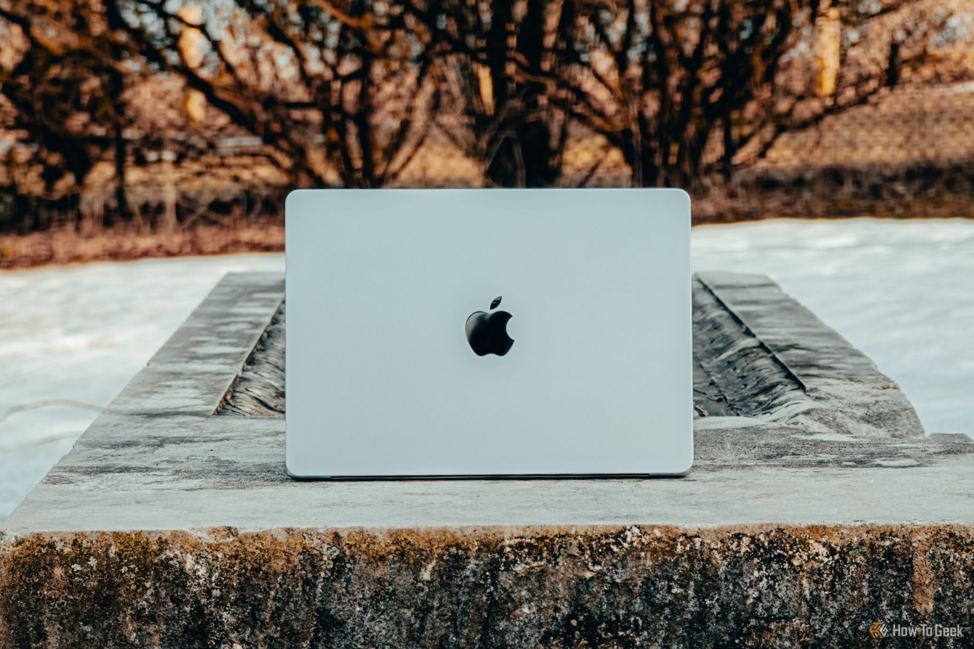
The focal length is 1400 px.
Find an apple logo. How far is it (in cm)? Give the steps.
Pixel: (489, 331)
Edges: (488, 353), (492, 302)
Span in the image = sqrt((492 - 488)^2 + (353 - 302)^2) = 51 px
Physical span: about 4.0 cm
Distance from the camera = focal length * physical span / span in the image = 1400 * 4.0 / 51 = 109.8 cm
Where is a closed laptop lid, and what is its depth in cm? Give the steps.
Pixel: (462, 318)
Edges: (286, 333), (689, 333)
Span in the image = 689 - 286 = 403 px
Physical span: about 31.1 cm
Distance from the camera = focal length * physical span / span in the image = 1400 * 31.1 / 403 = 108.0 cm
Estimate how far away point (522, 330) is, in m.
1.083
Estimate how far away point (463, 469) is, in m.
1.097
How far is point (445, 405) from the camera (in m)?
1.078
